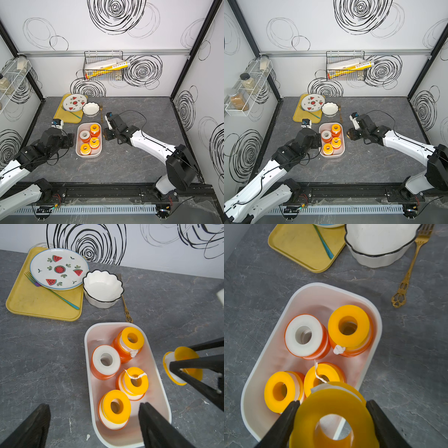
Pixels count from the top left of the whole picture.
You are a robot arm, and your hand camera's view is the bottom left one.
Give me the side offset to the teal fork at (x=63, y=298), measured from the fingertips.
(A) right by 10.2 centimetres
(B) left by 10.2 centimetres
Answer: (B) left by 10.2 centimetres
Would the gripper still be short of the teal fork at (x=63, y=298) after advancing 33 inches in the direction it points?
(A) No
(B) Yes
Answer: (A) No
